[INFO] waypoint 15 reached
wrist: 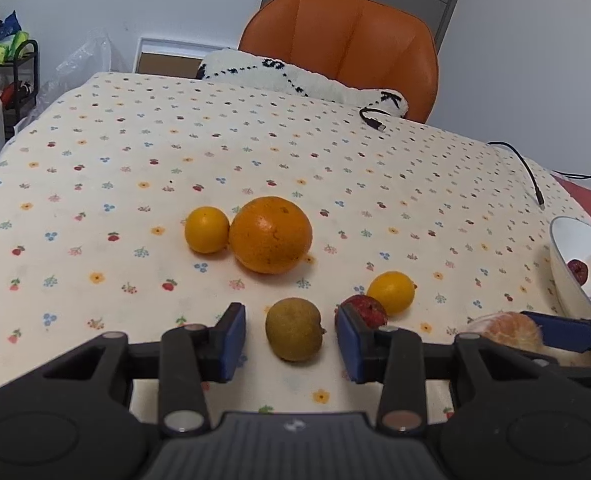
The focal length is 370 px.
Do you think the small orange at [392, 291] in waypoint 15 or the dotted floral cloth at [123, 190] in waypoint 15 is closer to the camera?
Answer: small orange
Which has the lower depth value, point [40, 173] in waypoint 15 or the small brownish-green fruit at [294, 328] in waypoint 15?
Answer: small brownish-green fruit at [294, 328] in waypoint 15
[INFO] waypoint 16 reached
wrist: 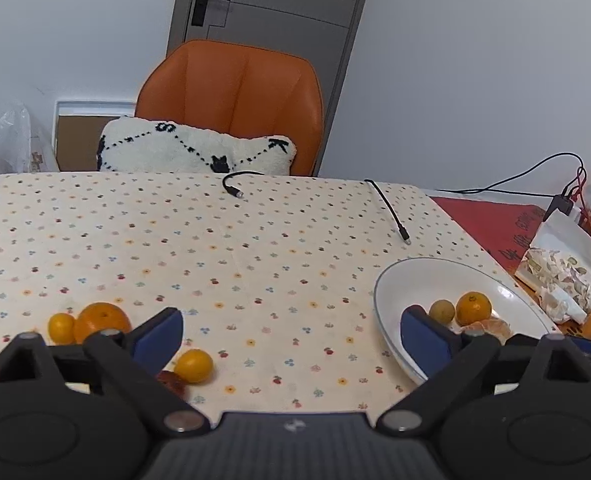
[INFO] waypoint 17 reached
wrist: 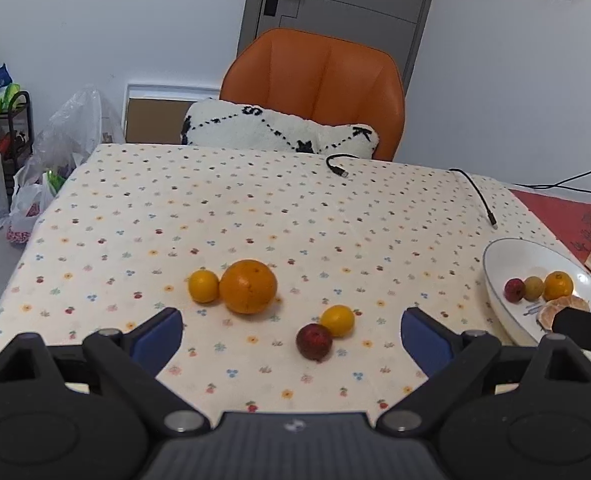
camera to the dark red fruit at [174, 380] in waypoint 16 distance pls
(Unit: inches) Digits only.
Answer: 8.9
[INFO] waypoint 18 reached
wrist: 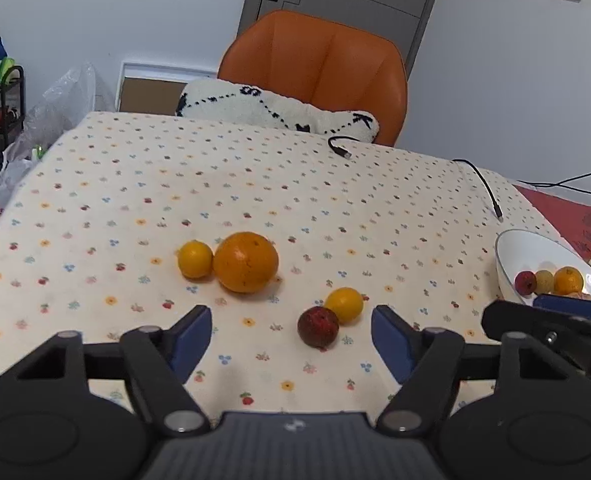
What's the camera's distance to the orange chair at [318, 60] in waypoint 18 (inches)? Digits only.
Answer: 35.2
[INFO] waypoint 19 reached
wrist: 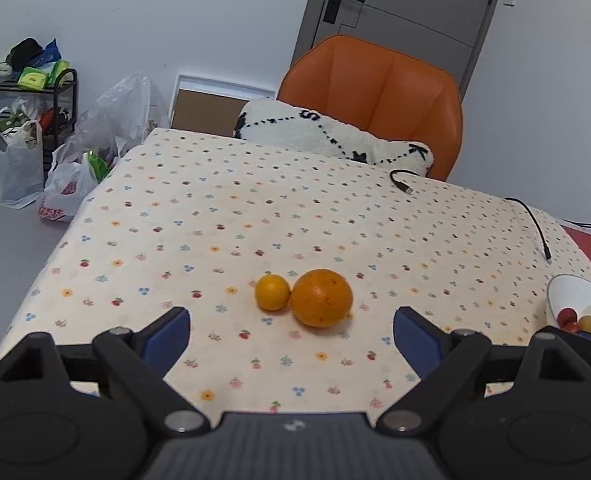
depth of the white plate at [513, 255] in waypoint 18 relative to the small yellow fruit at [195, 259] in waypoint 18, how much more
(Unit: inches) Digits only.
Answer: 4.3
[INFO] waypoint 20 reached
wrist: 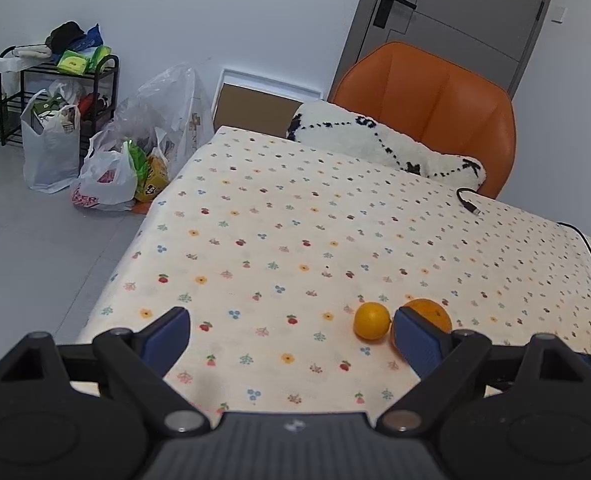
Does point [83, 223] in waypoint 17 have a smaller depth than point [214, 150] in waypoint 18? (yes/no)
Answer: Yes
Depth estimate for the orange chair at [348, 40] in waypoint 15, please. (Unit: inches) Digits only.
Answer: 32.5
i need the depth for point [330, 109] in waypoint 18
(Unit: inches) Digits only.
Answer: 36.5
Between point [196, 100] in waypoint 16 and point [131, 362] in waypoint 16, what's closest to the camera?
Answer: point [131, 362] in waypoint 16
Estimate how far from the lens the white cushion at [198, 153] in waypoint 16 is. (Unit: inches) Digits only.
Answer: 32.7
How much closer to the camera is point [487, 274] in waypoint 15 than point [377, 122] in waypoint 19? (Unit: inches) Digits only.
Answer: 26.9
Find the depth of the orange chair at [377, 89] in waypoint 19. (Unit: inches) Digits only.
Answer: 35.9
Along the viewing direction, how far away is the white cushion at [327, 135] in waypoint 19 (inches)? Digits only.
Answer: 33.3
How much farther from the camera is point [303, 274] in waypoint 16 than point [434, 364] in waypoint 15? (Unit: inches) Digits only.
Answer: 11.4
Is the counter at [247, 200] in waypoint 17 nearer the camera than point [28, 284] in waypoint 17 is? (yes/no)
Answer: No
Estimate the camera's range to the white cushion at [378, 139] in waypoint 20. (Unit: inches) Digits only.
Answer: 32.2
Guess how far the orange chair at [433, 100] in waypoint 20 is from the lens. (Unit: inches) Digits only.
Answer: 34.5
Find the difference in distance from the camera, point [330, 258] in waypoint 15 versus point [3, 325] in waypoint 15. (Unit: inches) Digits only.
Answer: 4.0
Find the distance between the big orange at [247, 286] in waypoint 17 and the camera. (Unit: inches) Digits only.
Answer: 10.5
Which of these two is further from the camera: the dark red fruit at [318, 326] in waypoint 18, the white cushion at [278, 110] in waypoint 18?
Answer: white cushion
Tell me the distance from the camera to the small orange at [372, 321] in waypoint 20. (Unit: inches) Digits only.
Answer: 9.3
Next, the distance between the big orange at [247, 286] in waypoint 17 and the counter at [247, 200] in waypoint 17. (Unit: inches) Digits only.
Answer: 6.9
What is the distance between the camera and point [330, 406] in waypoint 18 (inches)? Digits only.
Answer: 7.8
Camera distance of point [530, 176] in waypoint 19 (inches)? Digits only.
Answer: 48.0
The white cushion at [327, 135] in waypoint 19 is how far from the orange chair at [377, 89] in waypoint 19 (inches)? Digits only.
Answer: 8.6
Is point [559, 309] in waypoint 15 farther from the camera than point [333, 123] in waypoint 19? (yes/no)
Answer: No
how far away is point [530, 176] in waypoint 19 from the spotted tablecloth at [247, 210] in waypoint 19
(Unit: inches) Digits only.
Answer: 51.1
